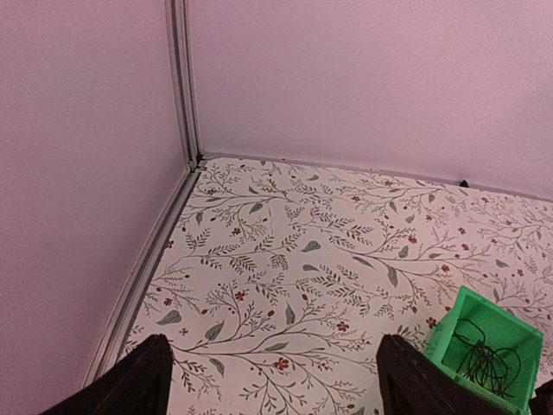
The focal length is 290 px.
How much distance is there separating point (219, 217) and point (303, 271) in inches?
6.52

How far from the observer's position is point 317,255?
42.4 centimetres

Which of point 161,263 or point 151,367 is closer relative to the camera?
point 151,367

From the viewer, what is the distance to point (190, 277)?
0.388 m

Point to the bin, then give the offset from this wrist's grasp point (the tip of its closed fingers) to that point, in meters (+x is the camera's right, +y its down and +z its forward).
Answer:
(449, 333), offset (0.184, 0.084, 0.157)

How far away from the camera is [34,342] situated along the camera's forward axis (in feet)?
0.706

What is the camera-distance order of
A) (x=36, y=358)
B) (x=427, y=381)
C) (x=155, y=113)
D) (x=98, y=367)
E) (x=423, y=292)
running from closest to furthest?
1. (x=427, y=381)
2. (x=36, y=358)
3. (x=98, y=367)
4. (x=423, y=292)
5. (x=155, y=113)

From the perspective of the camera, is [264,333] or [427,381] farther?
[264,333]

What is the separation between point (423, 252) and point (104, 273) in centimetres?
48.3

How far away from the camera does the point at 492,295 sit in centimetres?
36.3

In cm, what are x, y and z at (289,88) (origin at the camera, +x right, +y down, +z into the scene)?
(3.0, -21.3, 51.9)

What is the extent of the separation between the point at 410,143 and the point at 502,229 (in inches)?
10.41

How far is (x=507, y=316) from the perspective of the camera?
0.257 m

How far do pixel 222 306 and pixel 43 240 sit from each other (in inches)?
9.06

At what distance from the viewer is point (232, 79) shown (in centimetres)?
51.9

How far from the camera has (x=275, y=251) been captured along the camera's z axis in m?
0.429

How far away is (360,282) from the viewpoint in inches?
15.38

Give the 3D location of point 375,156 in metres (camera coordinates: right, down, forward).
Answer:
(0.214, -0.099, 0.590)
